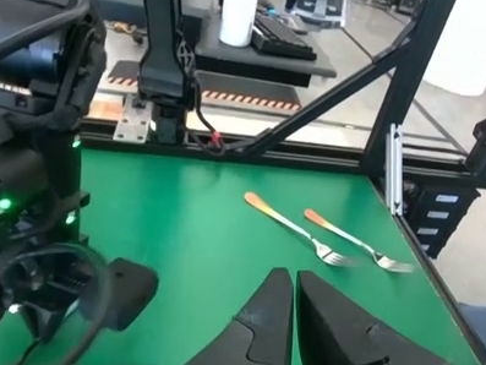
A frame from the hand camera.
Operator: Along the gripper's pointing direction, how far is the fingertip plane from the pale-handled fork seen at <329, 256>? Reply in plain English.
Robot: The forward distance from the fingertips along the approach axis to the pale-handled fork seen at <329, 256> is 0.375 metres.
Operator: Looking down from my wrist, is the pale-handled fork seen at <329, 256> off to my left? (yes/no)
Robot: no
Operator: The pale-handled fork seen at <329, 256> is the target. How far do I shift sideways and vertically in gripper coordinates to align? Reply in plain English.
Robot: The in-plane displacement from the gripper axis to the pale-handled fork seen at <329, 256> amounts to 0.082 metres right and 0.171 metres down.
